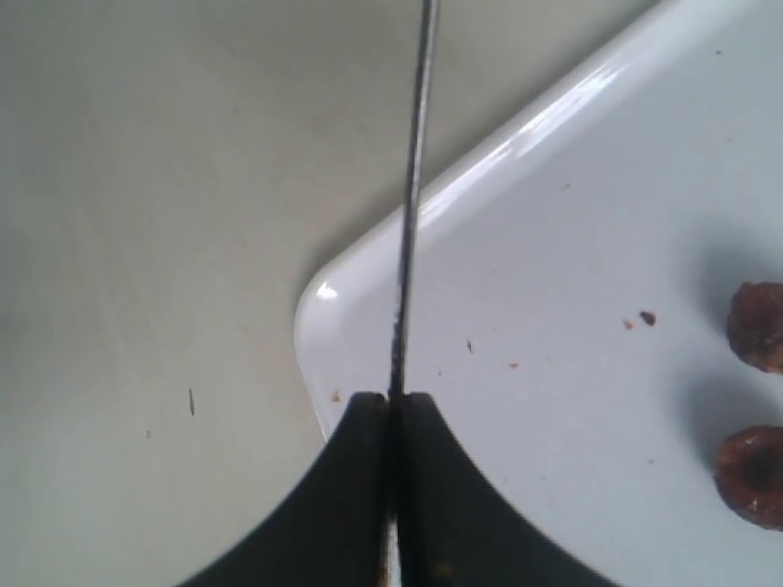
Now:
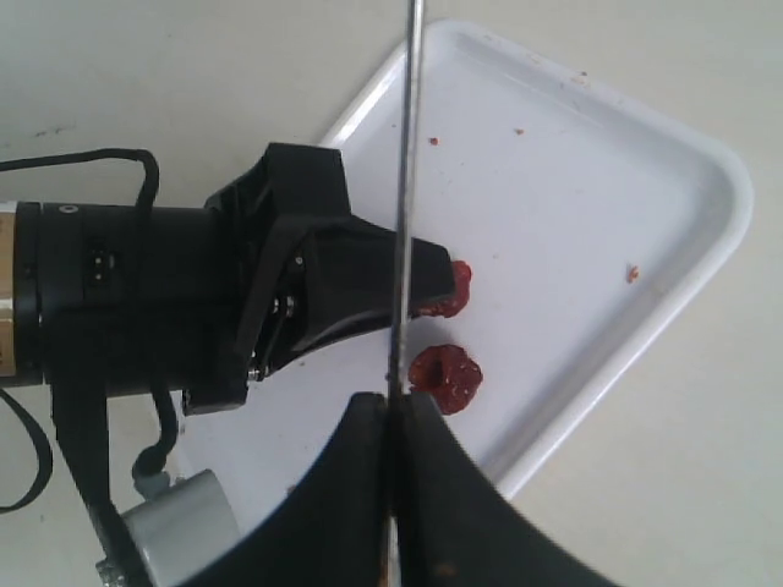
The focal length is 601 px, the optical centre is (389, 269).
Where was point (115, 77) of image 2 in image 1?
out of view
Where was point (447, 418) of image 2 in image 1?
[748, 522]
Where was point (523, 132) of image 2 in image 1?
out of view
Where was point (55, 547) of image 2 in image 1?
[160, 473]
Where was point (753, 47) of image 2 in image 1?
out of view
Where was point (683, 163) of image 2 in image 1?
out of view
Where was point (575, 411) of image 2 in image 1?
out of view
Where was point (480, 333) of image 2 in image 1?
out of view
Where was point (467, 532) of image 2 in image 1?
on the gripper
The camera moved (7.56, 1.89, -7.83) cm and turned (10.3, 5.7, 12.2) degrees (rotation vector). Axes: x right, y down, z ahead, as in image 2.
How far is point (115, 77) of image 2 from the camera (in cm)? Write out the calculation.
In image 1: out of view, so can't triangulate
Depth ≈ 47.7 cm
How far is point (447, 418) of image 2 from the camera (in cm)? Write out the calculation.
In image 1: (748, 522)
Lens distortion: small
Without the rotation = (748, 522) rotated by (-10.3, -5.7, -12.2) degrees = (754, 559)
Parallax in x = 754 − 447 = 307 px
Pixels from centre = 754 − 389 = 365 px
Depth = (focal length × move right − pixels from centre × move ahead) ÷ parallax = (601 × 7.56 − 365 × (-7.83)) ÷ 307 = (4543.56 − (-2857.95)) ÷ 307 = 7401.51 ÷ 307 = 24.1 cm
